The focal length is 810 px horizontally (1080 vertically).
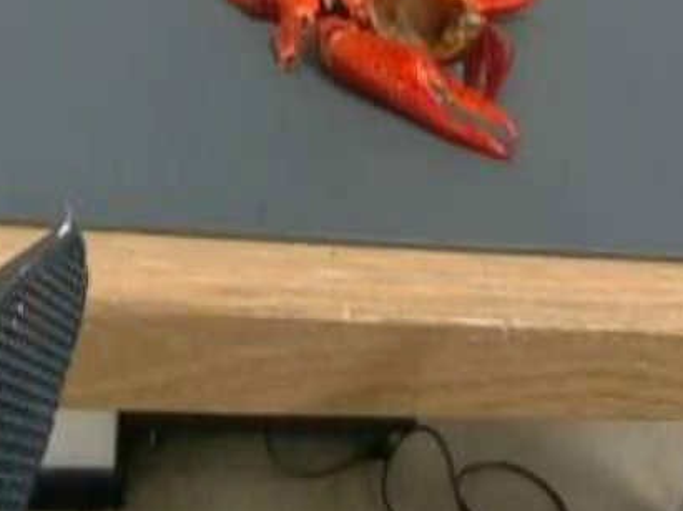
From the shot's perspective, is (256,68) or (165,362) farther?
(256,68)

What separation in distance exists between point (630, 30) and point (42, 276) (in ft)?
0.91

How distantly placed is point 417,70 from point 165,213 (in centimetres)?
8.7

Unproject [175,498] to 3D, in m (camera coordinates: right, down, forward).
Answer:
(-0.227, 0.247, 1.135)

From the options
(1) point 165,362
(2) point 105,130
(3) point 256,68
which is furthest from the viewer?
(3) point 256,68

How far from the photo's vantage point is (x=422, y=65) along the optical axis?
239 millimetres

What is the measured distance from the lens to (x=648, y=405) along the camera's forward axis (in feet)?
0.65

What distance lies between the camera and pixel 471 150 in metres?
0.23

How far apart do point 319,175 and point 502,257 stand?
0.161 feet

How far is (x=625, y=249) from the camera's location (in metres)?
0.21

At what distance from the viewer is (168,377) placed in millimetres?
177

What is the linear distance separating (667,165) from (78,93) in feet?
0.57

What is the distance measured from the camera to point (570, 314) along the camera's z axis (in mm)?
189

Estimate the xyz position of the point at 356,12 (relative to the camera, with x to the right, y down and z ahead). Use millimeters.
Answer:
(5, -61, 268)

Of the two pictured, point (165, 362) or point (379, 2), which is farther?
point (379, 2)

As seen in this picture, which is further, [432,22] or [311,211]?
[432,22]

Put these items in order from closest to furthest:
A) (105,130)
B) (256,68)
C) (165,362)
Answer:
1. (165,362)
2. (105,130)
3. (256,68)

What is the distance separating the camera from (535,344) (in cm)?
18.7

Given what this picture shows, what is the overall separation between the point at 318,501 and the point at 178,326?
103.2 centimetres

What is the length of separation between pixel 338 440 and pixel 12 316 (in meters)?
1.17

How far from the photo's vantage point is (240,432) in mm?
1231

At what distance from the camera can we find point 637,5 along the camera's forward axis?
1.145 ft

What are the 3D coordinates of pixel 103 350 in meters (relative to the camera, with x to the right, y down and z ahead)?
(-0.050, 0.015, 0.172)
